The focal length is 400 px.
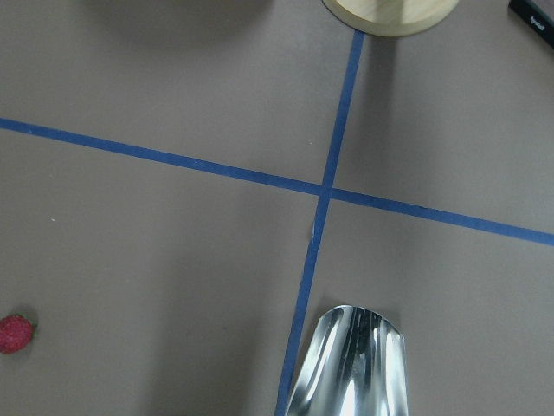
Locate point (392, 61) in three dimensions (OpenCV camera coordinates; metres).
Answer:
(0.107, -0.136, 0.376)

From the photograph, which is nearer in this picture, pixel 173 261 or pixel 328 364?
pixel 328 364

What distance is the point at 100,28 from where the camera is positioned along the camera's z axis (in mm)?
391

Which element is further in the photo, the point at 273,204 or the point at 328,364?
the point at 273,204

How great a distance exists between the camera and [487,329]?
1.126 feet

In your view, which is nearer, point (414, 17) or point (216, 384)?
point (216, 384)

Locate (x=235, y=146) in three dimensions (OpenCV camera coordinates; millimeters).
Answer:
(-40, -55, 372)

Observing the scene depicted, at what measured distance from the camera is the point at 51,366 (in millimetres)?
353

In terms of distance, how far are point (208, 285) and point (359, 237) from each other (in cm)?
14.2

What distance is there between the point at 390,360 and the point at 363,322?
0.119 feet

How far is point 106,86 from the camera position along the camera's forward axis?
1.259 feet

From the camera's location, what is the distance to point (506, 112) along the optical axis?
14.41 inches

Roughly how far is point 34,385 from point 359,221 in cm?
32.3

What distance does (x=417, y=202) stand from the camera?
35.9 centimetres

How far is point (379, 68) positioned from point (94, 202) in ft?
0.960

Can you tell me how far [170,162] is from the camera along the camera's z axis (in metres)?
0.371

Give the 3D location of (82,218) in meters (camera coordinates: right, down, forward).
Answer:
(-0.180, 0.011, 0.369)

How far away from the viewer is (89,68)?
15.22 inches

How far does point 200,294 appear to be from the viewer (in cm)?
35.6

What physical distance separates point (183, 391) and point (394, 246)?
0.733ft

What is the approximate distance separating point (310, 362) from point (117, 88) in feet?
1.003
